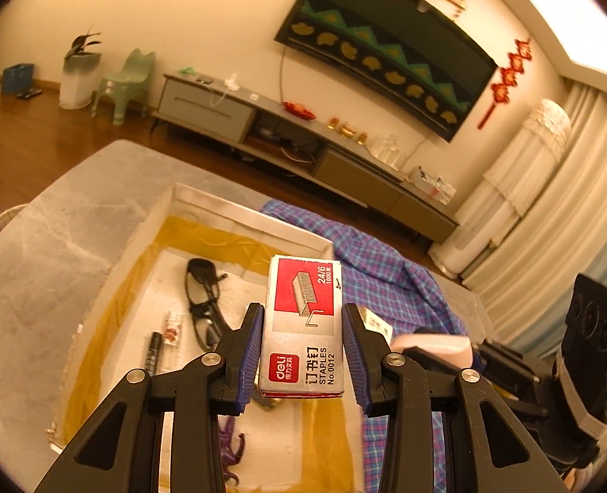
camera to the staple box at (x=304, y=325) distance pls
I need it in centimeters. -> 11.4
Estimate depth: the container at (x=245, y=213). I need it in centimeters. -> 30.6
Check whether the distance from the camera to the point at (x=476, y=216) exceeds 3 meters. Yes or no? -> No
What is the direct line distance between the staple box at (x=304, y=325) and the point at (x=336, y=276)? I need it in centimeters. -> 3.1
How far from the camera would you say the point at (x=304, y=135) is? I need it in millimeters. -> 1632
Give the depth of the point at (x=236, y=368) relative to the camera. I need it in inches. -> 2.9
